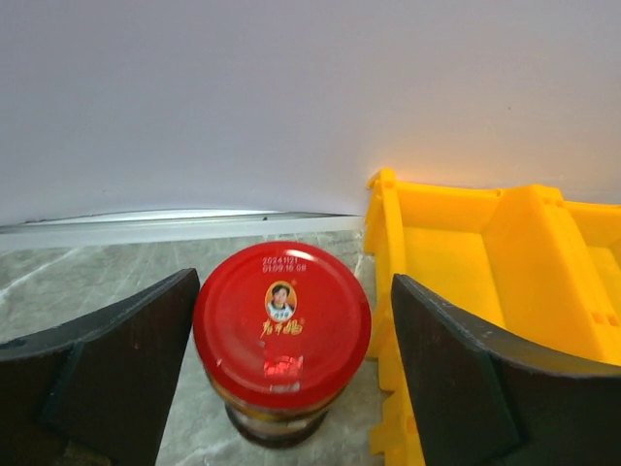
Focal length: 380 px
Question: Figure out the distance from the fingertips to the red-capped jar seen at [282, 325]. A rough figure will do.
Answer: 0.03 metres

